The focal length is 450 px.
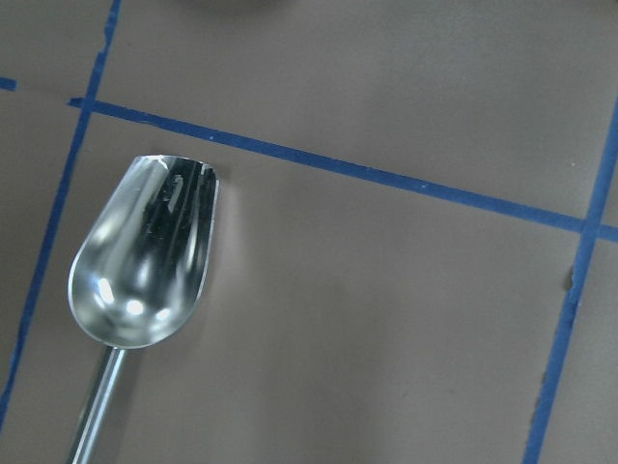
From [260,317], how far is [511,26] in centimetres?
28.8

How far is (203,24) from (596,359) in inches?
15.33

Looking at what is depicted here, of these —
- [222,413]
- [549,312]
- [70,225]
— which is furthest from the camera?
[70,225]

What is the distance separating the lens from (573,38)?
0.323 metres

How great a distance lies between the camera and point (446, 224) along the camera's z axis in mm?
329

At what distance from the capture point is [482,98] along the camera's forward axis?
330mm

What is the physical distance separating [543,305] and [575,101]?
14.8 cm

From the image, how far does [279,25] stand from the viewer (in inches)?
13.99

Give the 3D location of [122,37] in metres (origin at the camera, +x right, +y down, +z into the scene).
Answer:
(-0.158, -0.163, 0.375)

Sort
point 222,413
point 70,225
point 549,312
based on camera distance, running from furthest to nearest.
point 70,225 → point 222,413 → point 549,312

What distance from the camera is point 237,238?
352mm

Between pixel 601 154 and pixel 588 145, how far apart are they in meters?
0.010

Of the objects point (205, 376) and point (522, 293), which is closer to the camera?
point (522, 293)

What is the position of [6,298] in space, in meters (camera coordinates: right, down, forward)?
(-0.259, 0.058, 0.379)

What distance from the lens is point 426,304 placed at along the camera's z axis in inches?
12.93

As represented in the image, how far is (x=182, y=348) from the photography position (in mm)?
354

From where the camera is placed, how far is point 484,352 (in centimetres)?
32.1

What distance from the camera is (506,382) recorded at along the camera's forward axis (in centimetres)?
31.8

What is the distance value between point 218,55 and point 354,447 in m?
0.322

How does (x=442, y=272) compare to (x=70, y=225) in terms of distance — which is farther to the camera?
(x=70, y=225)

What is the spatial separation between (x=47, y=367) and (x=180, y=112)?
0.238 meters

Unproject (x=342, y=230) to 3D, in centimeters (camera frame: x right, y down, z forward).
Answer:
(2.4, 0.0, 34.0)
